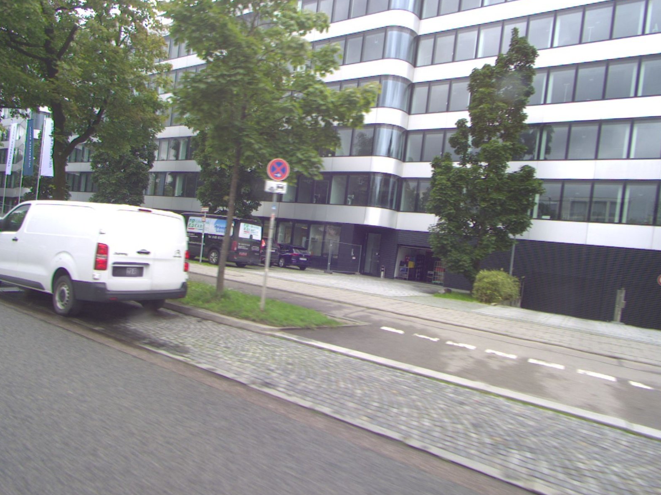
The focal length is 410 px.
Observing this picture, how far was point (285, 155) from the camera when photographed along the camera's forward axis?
28.9 ft

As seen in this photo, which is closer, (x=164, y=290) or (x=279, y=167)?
(x=164, y=290)

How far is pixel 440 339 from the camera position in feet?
25.6

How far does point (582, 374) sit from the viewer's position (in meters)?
6.40

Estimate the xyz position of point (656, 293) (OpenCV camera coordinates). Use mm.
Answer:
(16207, 2210, 20580)

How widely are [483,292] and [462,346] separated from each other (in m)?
10.00

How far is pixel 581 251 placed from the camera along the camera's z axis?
22.4m

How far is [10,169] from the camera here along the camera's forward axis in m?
39.4

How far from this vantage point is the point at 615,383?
20.1 feet

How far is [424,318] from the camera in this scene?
31.7 feet

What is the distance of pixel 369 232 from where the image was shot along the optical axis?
29142mm

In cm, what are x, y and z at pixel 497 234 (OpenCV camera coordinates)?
(757, -56, 1881)

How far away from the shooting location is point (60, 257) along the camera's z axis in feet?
22.7

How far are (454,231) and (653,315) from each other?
11402mm

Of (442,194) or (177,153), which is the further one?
(177,153)

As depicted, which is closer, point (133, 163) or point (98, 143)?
point (98, 143)

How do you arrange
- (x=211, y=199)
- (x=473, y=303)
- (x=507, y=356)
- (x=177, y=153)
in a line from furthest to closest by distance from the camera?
(x=177, y=153)
(x=211, y=199)
(x=473, y=303)
(x=507, y=356)

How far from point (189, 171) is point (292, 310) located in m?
31.9

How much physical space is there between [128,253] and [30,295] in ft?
11.9

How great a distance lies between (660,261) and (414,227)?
42.4 feet

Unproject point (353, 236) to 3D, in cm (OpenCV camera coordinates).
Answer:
(153, -69, 2783)

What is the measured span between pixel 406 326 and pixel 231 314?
359cm

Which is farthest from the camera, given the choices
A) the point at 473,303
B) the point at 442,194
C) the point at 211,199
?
the point at 211,199
